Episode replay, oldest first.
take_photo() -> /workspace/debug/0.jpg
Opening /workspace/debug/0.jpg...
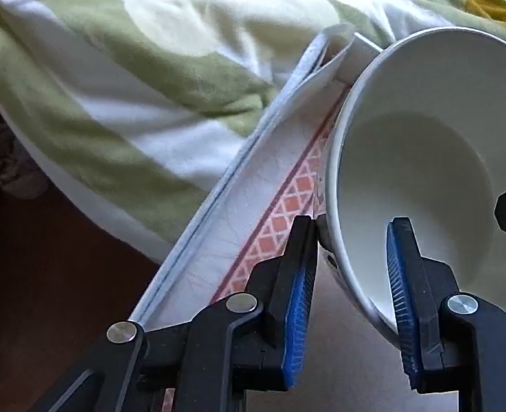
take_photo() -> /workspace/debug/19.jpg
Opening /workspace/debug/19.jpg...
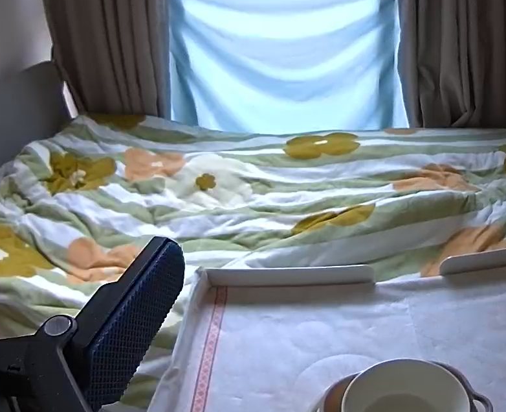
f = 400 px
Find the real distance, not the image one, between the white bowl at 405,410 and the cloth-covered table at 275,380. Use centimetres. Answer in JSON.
{"result_cm": 17.8}
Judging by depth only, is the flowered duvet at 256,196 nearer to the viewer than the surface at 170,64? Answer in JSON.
{"result": true}
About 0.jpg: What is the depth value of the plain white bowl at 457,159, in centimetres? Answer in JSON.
{"result_cm": 14.4}
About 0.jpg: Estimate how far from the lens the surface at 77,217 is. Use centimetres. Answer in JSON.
{"result_cm": 88.5}
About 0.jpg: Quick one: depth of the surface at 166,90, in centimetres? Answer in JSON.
{"result_cm": 37.5}
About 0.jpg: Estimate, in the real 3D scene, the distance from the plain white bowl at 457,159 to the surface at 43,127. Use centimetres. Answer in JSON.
{"result_cm": 38.7}
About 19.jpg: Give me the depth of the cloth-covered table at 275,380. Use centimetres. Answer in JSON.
{"result_cm": 47.8}
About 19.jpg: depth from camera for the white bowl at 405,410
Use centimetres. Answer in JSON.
{"result_cm": 34.8}
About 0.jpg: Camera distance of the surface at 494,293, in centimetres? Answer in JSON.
{"result_cm": 13.6}
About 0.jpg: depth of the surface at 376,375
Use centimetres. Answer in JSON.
{"result_cm": 18.3}
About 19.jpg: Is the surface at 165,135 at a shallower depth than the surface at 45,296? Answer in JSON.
{"result": false}
